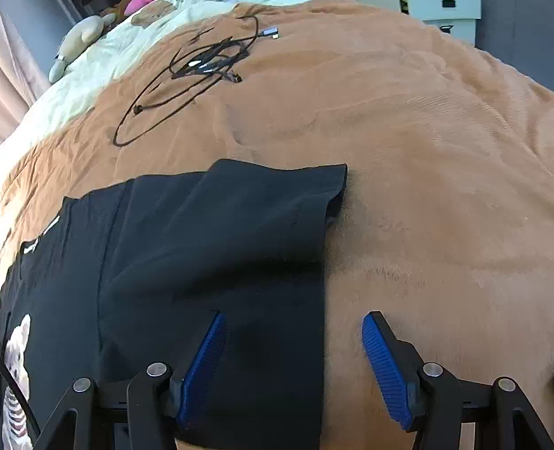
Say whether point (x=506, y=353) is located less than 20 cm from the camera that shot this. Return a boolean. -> true
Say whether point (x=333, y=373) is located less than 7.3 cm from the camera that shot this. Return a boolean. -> false
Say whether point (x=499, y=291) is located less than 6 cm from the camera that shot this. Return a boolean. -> false
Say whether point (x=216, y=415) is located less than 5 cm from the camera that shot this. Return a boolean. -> false
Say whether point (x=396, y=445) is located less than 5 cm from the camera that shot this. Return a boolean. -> false
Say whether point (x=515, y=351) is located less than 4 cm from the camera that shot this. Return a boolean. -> false
